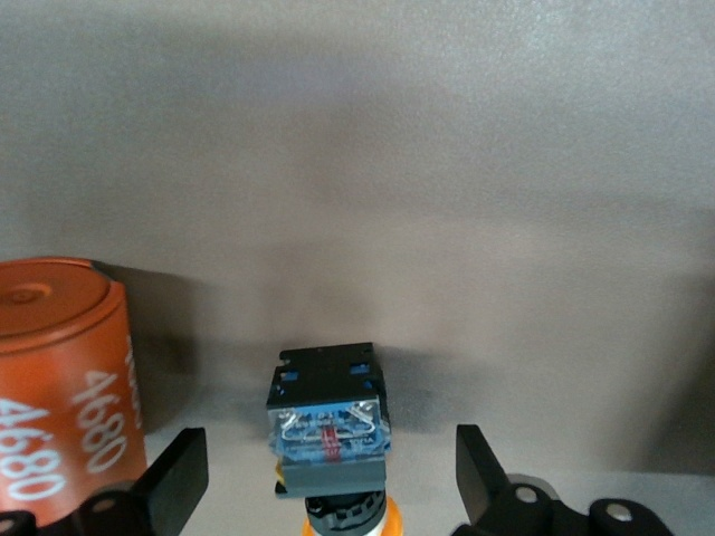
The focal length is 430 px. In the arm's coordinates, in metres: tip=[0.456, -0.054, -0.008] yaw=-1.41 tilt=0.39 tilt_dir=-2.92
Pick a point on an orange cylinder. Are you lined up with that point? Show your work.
Orange cylinder: pixel (62, 381)
Going straight down, the gripper lands at: (333, 436)
Offset right in the image ≈ -0.063 m
Offset up in the image ≈ 0.060 m
Image right, in the arm's axes = (cos(yaw), sin(yaw)) = (cos(-1.41), sin(-1.41)) = (0.160, -0.987)
Image up, in the arm's axes = (-sin(yaw), cos(yaw)) = (0.987, 0.160)
Move = offset right * image right + offset up * image up = -0.063 * (0.160, -0.987) + 0.060 * (0.987, 0.160) = (0.049, 0.072) m
Goal = tip + move = (0.456, -0.054) + (0.049, 0.072) = (0.505, 0.018) m
Distance to move = sqrt(0.049^2 + 0.072^2) = 0.087 m
Lined up (within 0.02 m)? 0.087 >= 0.02, so no
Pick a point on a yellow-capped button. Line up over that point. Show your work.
Yellow-capped button: pixel (331, 430)
Going straight down, the gripper lands at: (333, 436)
Offset right in the image ≈ 0.001 m
Offset up in the image ≈ 0.030 m
Image right, in the arm's axes = (cos(yaw), sin(yaw)) = (cos(-1.41), sin(-1.41)) = (0.160, -0.987)
Image up, in the arm's axes = (-sin(yaw), cos(yaw)) = (0.987, 0.160)
Move = offset right * image right + offset up * image up = 0.001 * (0.160, -0.987) + 0.030 * (0.987, 0.160) = (0.030, 0.004) m
Goal = tip + move = (0.456, -0.054) + (0.030, 0.004) = (0.486, -0.050) m
Distance to move = sqrt(0.030^2 + 0.004^2) = 0.030 m
Lined up to begin with (within 0.02 m)? 0.030 >= 0.02, so no
